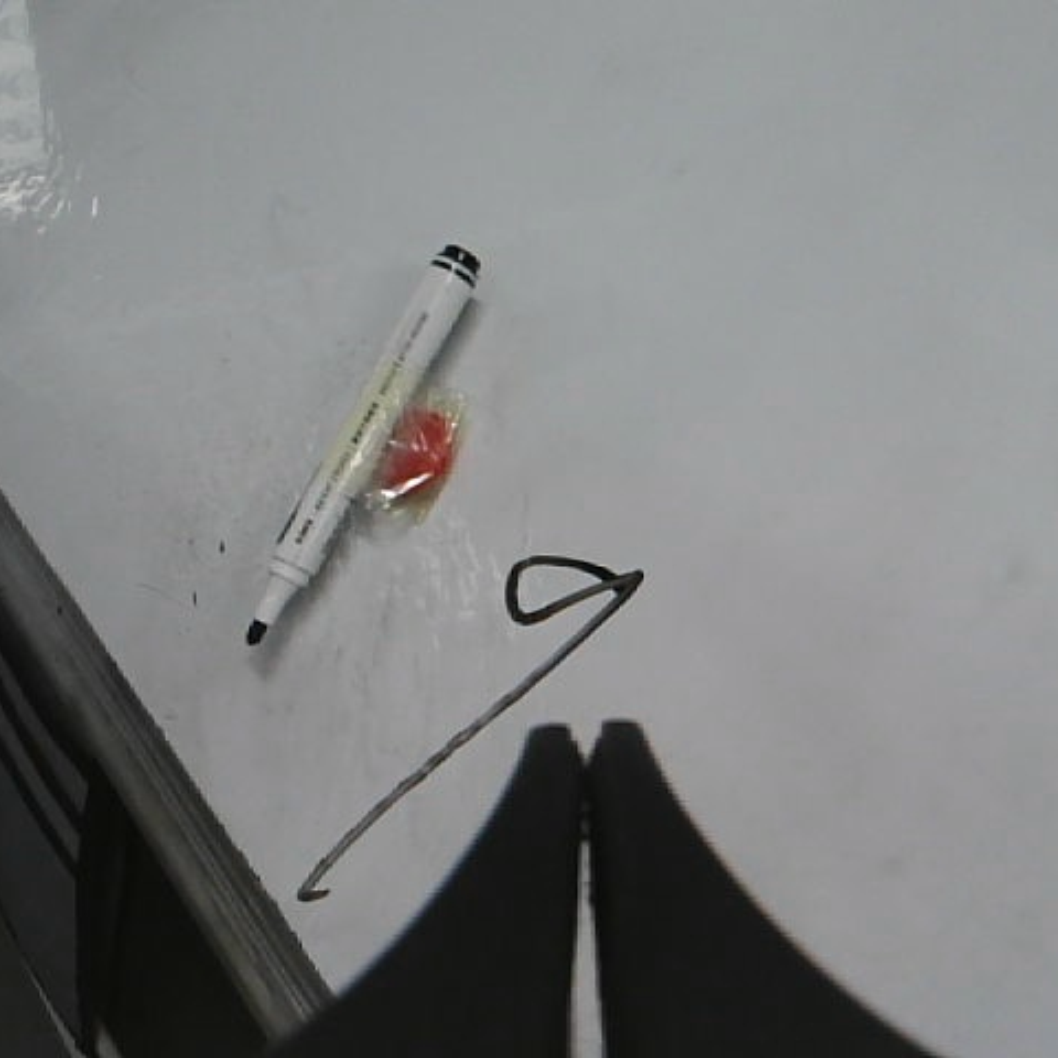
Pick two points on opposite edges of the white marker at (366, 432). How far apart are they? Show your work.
Actual size ≈ 14.7 cm
Endpoints: (249, 643), (467, 252)
Apparent size = √((467 - 249)² + (643 - 252)²) = 448 px
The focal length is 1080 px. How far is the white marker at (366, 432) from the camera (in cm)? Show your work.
Depth = focal length × actual size / apparent size = 1080 × 14.7 / 448 = 35.4 cm
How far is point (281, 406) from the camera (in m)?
0.388
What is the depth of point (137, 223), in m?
0.446
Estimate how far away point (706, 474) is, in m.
0.322
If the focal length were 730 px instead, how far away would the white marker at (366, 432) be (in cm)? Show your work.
Depth = focal length × actual size / apparent size = 730 × 14.7 / 448 = 24.0 cm
